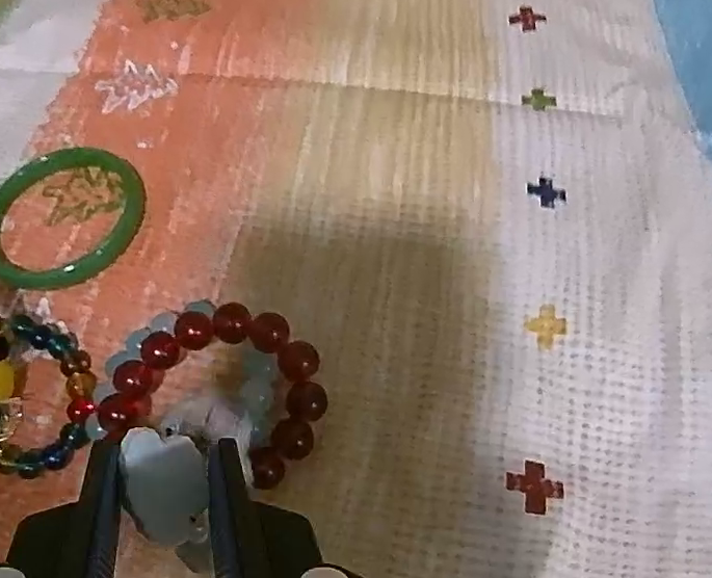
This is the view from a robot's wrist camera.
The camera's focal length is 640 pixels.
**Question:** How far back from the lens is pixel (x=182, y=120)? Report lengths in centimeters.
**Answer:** 27.5

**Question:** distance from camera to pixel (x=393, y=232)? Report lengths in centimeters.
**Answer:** 24.1

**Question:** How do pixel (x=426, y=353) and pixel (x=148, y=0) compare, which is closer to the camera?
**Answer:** pixel (x=426, y=353)

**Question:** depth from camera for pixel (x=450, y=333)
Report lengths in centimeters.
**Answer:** 21.9

